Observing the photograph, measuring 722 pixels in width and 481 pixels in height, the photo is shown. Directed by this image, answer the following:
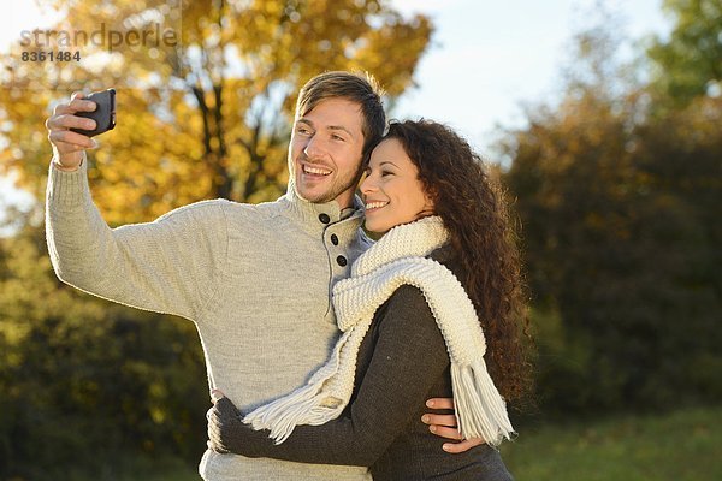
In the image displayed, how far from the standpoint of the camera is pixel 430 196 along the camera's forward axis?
2914mm

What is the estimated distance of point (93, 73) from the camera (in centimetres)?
817

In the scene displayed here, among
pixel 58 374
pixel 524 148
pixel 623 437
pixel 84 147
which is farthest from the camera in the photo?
pixel 524 148

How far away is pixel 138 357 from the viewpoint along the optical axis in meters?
7.67

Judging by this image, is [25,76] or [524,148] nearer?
[25,76]

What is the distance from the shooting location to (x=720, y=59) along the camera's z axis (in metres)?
27.2

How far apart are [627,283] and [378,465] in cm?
875

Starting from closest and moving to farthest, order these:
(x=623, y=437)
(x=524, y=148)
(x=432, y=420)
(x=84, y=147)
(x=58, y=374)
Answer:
(x=84, y=147)
(x=432, y=420)
(x=58, y=374)
(x=623, y=437)
(x=524, y=148)

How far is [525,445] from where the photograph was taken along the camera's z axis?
29.7 ft

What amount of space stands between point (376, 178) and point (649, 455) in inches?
248

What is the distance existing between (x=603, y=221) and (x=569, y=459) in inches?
153

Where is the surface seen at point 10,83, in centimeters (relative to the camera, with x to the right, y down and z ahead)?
(-291, -130, 795)

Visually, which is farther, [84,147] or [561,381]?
[561,381]

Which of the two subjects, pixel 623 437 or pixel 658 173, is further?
pixel 658 173

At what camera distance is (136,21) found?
830 centimetres

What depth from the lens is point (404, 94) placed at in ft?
31.4

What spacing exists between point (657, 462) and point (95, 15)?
20.0ft

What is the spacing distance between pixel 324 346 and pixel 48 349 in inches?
194

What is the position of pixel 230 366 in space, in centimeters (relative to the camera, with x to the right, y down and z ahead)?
(-39, 37, 284)

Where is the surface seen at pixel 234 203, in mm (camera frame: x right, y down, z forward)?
(-399, -115, 3002)

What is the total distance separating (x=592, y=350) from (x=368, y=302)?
8372mm

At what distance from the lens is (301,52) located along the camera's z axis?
880 centimetres

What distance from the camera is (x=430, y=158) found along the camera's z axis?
115 inches
